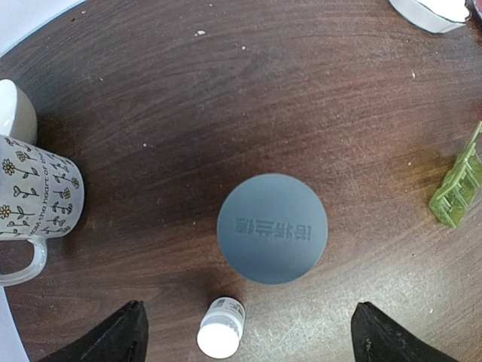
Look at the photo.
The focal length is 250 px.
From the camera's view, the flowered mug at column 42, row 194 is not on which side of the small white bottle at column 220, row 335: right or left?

right

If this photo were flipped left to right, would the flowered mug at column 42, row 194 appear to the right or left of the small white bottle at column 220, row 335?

right

